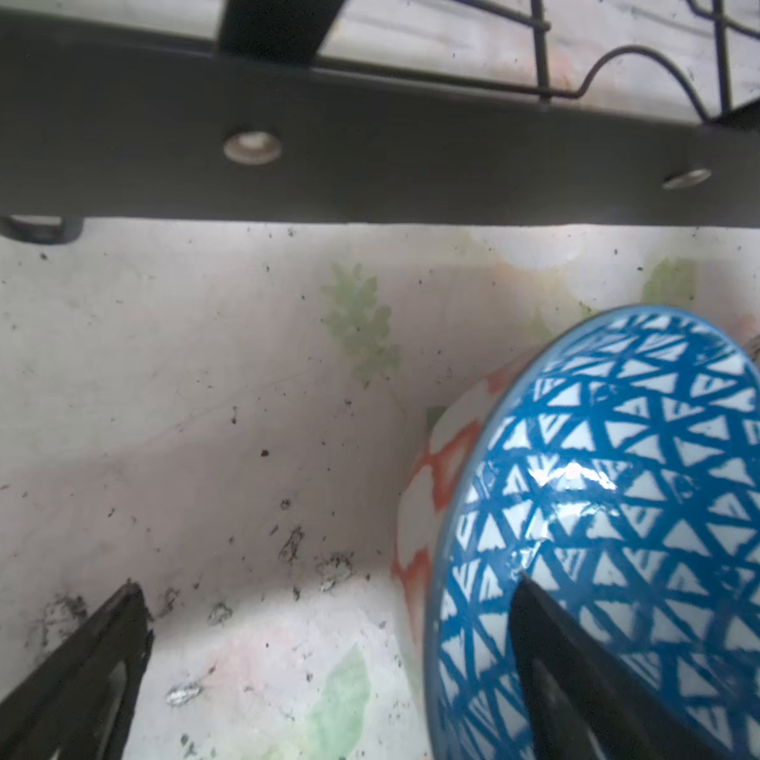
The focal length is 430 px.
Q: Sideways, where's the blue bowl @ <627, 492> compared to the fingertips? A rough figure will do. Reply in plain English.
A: My estimate is 10 centimeters right.
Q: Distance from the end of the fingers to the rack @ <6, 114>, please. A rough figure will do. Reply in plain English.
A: About 10 centimeters straight-line.
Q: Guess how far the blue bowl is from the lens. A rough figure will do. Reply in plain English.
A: Roughly 14 centimeters from the viewpoint.
